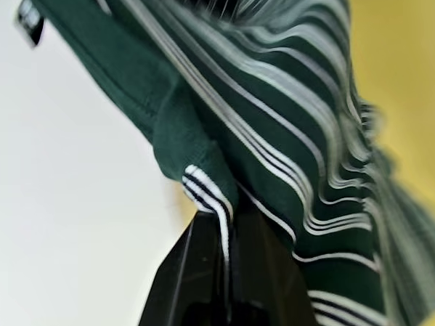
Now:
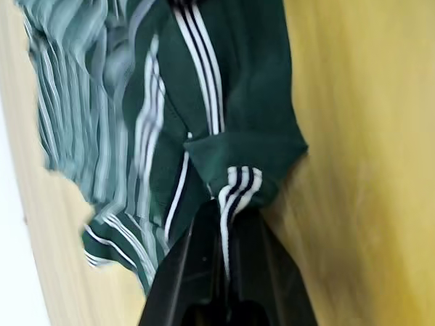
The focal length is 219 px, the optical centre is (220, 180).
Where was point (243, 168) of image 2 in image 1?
moved
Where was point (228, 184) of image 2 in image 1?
moved
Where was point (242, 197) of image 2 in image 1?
moved
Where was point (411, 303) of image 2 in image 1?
out of view
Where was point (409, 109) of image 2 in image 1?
out of view
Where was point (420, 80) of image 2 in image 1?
out of view
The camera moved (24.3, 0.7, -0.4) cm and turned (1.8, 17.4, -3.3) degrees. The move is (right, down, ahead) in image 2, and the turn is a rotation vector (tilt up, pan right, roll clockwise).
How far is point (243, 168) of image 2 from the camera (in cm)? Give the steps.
In image 1: it moved, so can't triangulate
Depth ≈ 8.2 cm
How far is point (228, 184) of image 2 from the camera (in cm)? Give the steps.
In image 1: it moved, so can't triangulate
Depth ≈ 8.0 cm
